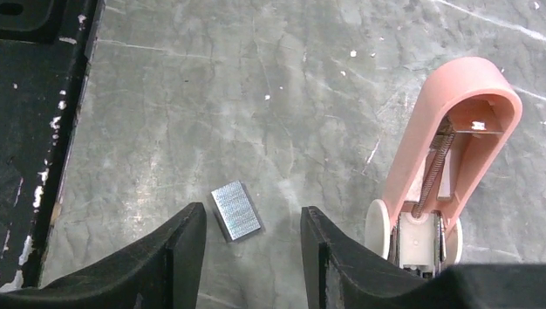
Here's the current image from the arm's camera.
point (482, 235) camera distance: 153 millimeters
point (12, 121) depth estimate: 161 millimeters
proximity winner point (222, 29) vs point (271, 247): point (271, 247)
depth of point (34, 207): 152 millimeters
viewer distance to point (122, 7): 179 millimeters
